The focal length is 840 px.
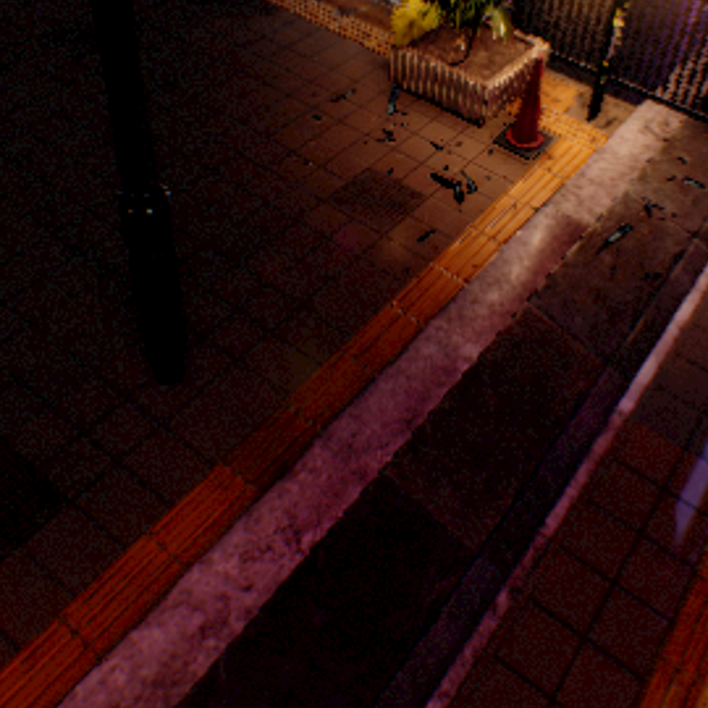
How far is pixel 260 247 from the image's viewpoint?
601cm

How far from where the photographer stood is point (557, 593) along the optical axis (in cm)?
471

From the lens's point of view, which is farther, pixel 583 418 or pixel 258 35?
pixel 258 35

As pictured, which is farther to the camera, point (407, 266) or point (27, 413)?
point (407, 266)

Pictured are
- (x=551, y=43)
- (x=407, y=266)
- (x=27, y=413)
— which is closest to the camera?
(x=27, y=413)

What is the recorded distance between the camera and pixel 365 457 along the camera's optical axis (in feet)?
16.1

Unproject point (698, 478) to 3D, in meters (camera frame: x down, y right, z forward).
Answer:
(0.72, 2.10, 5.13)

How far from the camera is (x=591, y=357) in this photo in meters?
5.57

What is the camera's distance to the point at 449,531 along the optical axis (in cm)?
480

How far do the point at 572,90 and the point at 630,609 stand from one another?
4.71 metres

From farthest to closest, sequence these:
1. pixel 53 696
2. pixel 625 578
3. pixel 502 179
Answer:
pixel 502 179
pixel 625 578
pixel 53 696

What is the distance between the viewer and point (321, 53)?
25.1ft

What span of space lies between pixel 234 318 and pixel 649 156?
147 inches

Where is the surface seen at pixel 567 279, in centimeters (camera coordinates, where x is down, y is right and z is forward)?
(-54, 153, 586)

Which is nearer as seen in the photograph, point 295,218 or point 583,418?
point 583,418

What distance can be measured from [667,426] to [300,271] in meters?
2.62

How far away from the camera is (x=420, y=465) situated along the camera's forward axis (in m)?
4.95

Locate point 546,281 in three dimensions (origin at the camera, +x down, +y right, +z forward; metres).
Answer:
(-0.52, 1.37, 5.80)

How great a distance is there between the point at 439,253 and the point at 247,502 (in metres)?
2.24

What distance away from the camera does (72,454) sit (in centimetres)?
498

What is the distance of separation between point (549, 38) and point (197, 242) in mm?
4644

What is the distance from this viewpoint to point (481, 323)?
5533 mm

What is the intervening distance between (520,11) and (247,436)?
498 centimetres
